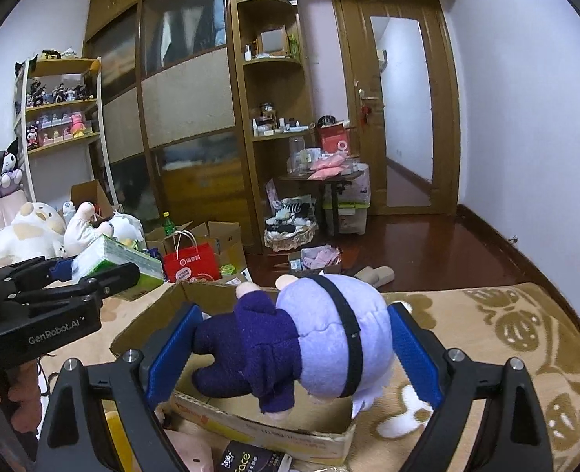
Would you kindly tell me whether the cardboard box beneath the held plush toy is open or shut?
The cardboard box is open at the top.
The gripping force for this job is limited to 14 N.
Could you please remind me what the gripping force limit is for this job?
The gripping force limit is 14 N.
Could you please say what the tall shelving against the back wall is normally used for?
Storing and displaying items
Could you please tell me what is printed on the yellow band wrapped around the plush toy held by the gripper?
The band around the plush toy is actually black, not yellow, and it looks plain.
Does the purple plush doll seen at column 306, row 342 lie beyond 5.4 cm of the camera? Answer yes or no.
Yes
